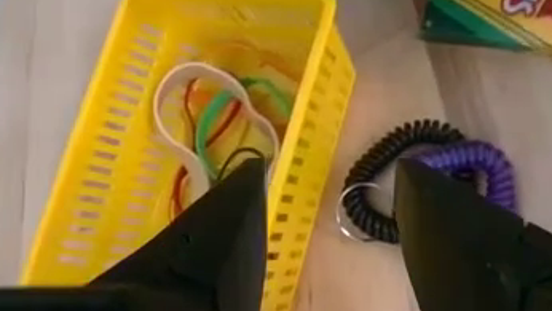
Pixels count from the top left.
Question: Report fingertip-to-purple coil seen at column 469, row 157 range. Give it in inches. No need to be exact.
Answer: 4 in

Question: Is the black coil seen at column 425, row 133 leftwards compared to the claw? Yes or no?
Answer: no

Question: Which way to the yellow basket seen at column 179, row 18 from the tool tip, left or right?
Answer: left

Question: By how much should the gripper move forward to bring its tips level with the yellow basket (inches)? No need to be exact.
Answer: 6 in

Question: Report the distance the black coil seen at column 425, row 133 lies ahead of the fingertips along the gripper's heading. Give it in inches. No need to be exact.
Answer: 4 in

